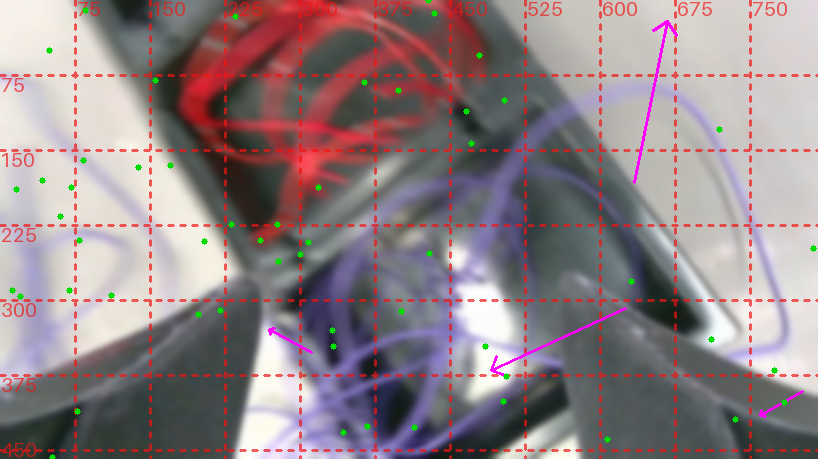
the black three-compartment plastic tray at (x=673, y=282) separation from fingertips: 11.6 cm
